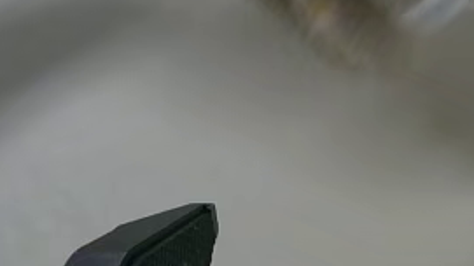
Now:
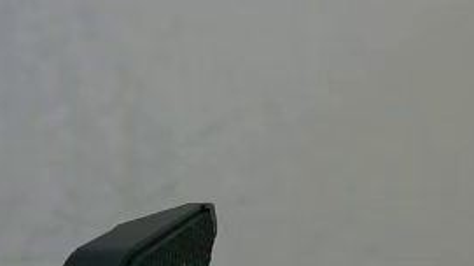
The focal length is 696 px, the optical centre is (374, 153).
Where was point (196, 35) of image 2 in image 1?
[160, 151]
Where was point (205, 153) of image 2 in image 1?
hidden
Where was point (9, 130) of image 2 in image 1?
[5, 256]
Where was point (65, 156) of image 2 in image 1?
out of view
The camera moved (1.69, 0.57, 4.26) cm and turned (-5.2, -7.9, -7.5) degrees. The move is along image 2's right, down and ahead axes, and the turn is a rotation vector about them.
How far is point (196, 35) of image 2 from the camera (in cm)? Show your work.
In image 1: (160, 151)
Lens distortion: small
With the camera's turn undone = (160, 151) rotated by (5.2, 7.9, 7.5) degrees = (266, 68)
Shift in x = 266 - 196 = 70 px
Pixels from centre = 266 - 374 = -108 px
Depth = (focal length × move right - pixels from centre × move ahead) / shift = (696 × 1.69 - (-108) × 4.26) / 70 = (1176.24 - (-460.08)) / 70 = 1636.32 / 70 = 23.4 cm
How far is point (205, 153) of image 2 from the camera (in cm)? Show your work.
In image 1: hidden, so can't triangulate
Estimated depth ≈ 20.5 cm
